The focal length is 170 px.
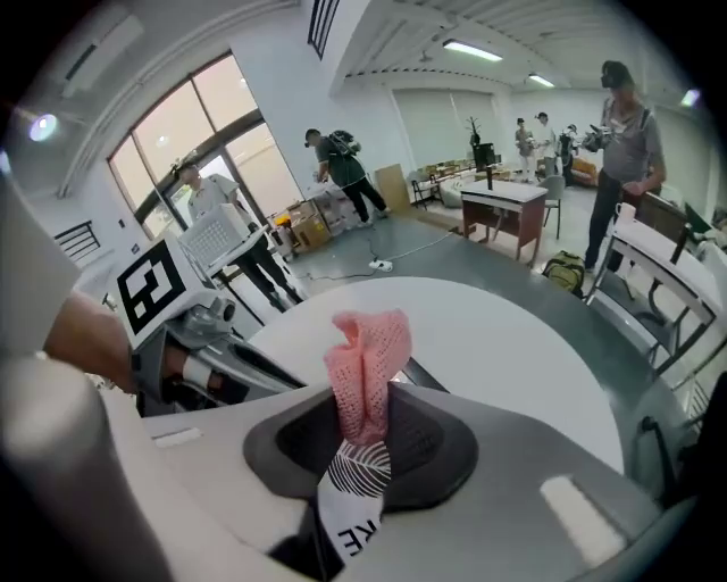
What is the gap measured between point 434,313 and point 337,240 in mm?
2698

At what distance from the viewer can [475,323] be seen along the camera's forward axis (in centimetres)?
16.5

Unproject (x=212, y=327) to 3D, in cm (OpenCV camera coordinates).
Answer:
(-13.5, 2.9, 12.5)

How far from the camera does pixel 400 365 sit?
3.46 inches

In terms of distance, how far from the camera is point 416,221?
2195 millimetres

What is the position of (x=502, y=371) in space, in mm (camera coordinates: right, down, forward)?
(125, 67, 120)

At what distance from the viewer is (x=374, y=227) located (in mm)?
2543

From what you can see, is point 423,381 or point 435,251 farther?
point 435,251

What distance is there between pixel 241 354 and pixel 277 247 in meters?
3.03

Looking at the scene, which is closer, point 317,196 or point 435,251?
point 435,251

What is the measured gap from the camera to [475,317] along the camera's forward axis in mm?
170

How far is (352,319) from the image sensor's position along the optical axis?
0.302ft

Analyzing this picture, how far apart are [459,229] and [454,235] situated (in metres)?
0.53

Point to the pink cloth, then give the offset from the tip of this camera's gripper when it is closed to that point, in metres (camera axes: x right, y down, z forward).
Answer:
(366, 365), offset (0.009, -0.019, -0.025)

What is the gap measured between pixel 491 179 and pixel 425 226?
106.8 centimetres

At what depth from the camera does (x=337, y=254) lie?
2.26 m

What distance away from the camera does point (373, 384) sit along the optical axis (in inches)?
3.18

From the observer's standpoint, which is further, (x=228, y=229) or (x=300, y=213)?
(x=300, y=213)
